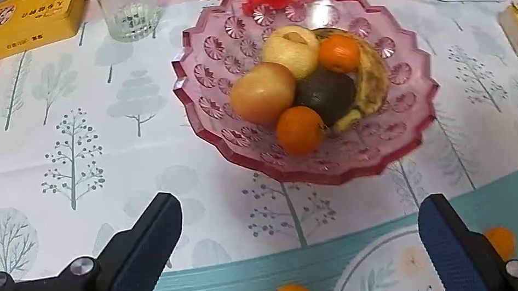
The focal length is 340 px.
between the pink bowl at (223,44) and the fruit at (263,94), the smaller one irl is the fruit.
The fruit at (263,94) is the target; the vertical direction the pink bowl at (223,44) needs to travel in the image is down.
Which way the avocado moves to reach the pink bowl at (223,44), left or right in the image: left.
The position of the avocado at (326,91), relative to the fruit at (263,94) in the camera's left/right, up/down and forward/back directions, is 6.2 cm to the right, 0.4 cm up and 3.1 cm forward.
